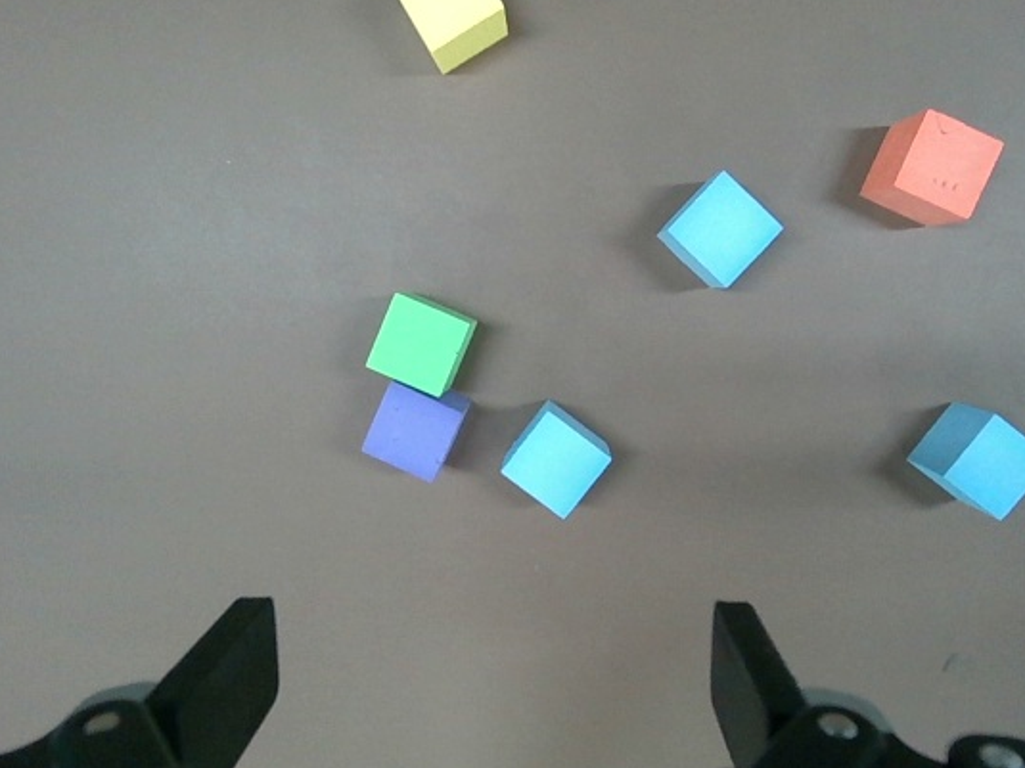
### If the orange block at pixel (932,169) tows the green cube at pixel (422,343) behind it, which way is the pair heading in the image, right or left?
Right.

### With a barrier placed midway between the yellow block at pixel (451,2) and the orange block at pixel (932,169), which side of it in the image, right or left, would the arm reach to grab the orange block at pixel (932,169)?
Right.

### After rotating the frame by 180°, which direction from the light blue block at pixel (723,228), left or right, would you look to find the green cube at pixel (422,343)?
Right.

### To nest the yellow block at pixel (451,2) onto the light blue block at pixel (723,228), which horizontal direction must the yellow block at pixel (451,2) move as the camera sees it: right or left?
Right.

